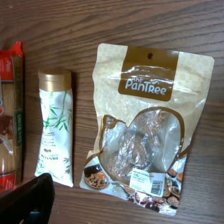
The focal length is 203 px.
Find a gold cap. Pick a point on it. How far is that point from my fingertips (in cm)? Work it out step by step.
Where the fingertips would meet: at (138, 185), depth ≈ 9.5 cm
Gold cap: at (55, 80), depth ≈ 29.4 cm
Ahead = object depth − fingertip depth = 29.4 − 9.5 = 19.9 cm
Right of the fingertips ≈ -12.2 cm
Down from the fingertips ≈ -7.9 cm
Straight-line distance = √(ahead² + right² + down²) = √(19.9² + (-12.2)² + (-7.9)²) = 24.6 cm
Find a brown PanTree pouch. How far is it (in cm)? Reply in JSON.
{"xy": [144, 118], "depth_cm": 27.1}
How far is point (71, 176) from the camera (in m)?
0.365
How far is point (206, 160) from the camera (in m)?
0.277
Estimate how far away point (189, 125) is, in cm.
26.1
